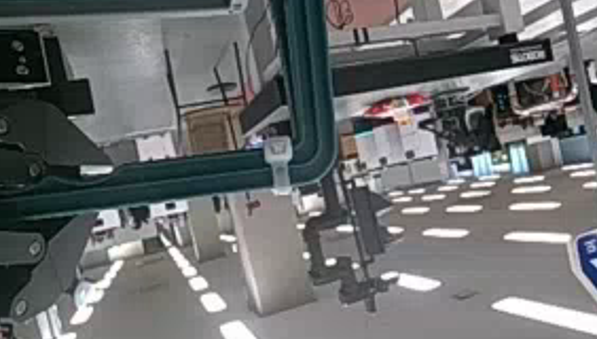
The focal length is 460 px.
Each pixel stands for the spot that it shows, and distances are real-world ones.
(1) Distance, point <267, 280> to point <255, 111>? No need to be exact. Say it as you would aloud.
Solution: four hundred thirty-five centimetres
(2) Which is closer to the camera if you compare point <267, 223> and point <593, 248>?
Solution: point <593, 248>
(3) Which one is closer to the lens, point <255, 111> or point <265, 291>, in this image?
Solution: point <255, 111>
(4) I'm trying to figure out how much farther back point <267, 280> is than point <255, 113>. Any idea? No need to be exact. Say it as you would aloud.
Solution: four hundred two centimetres
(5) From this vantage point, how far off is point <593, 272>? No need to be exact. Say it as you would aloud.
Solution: one hundred eighty-nine centimetres
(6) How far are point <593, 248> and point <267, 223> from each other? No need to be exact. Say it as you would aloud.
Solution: four hundred twenty centimetres
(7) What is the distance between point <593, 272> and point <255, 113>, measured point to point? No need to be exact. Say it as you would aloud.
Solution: one hundred fifty-five centimetres
